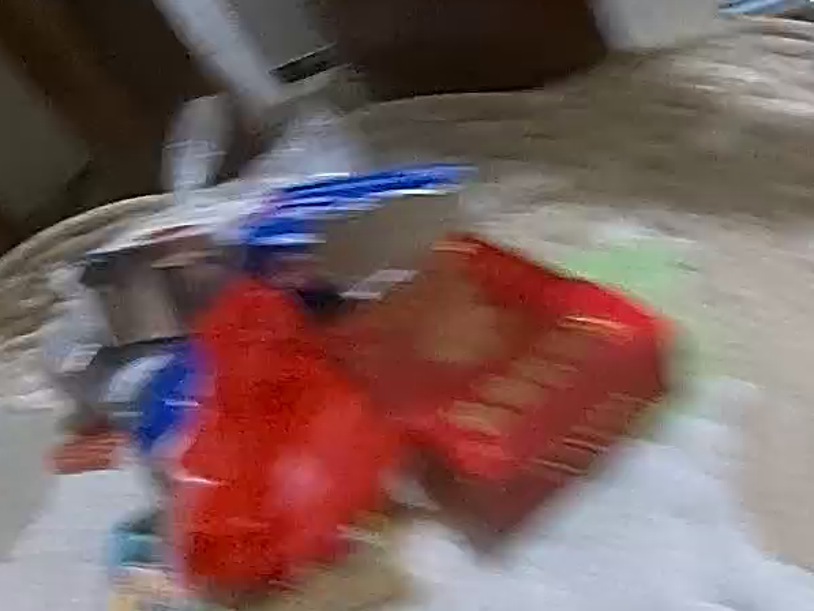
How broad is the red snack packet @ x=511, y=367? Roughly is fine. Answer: Approx. 6 cm.
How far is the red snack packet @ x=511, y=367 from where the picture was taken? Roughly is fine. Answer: Approx. 18 cm.
